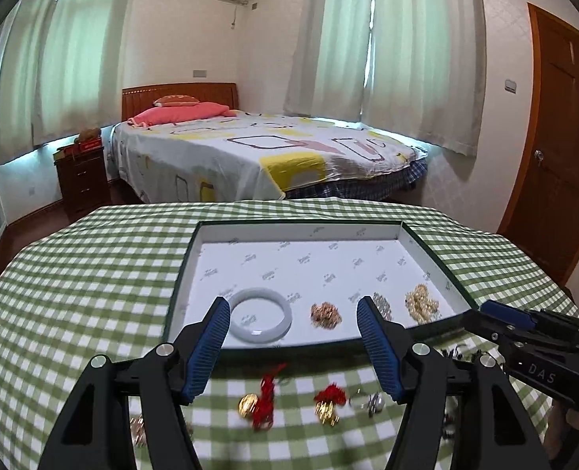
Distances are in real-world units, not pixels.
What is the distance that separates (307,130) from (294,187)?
786 millimetres

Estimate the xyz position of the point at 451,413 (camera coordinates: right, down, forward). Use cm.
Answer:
(14.8, 16.3, 13.9)

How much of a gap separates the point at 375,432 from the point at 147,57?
9.363 ft

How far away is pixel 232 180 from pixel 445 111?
1514 millimetres

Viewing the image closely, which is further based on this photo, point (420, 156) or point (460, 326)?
point (420, 156)

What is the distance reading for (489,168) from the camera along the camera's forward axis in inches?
47.27

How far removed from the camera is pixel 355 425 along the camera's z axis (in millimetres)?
146

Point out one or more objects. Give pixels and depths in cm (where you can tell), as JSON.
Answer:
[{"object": "wooden door", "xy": [563, 144]}, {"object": "bed", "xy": [254, 156], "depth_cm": 57.2}, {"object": "white bangle", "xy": [260, 319]}, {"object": "white-lined tray", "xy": [428, 258], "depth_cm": 31.9}]

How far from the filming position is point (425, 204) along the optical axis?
1.639m

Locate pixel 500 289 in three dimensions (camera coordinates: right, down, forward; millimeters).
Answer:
(363, 92, 294)

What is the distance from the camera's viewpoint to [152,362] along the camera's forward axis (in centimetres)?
6.3

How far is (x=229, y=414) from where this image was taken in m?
0.150

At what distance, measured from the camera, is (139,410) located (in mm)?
134

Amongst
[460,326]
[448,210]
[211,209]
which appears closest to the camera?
[460,326]

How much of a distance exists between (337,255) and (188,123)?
1.686 meters

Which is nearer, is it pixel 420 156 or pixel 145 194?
pixel 145 194

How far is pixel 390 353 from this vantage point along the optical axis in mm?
73

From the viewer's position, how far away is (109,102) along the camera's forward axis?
148.2 cm
